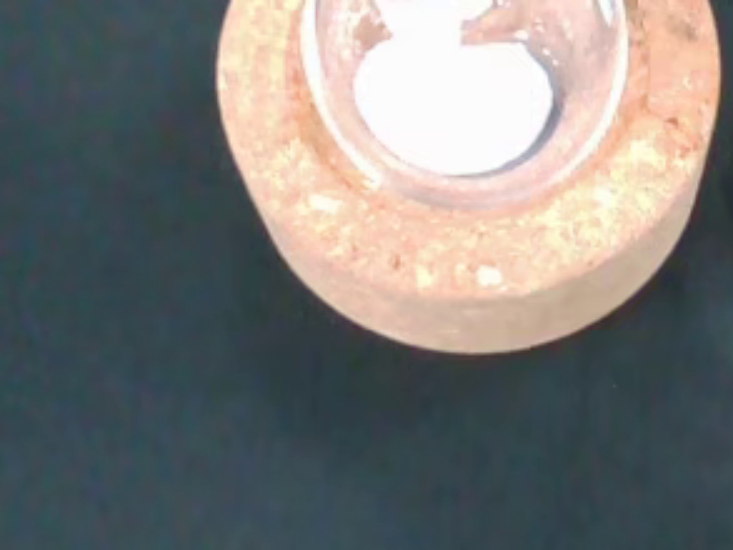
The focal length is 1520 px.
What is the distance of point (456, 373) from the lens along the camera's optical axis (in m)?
0.25

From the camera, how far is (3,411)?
0.26m

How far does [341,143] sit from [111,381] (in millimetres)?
57

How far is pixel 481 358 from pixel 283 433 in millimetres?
35

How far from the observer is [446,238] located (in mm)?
234

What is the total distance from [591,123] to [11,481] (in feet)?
0.36

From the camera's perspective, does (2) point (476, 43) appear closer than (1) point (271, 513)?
Yes

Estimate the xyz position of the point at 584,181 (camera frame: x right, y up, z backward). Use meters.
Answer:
(0.033, 0.015, -0.235)

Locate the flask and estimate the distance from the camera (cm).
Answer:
[459,48], 22.7 cm

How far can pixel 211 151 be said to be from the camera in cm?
27.2

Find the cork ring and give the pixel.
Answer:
(484, 248)

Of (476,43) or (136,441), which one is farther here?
(136,441)

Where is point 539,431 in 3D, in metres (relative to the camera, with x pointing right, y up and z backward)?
(0.028, -0.026, -0.249)

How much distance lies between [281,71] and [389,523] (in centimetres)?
7.4

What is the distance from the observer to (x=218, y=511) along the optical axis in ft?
0.82

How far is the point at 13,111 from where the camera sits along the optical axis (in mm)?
278

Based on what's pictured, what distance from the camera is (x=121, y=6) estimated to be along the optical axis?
11.17 inches

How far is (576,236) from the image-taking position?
0.760ft
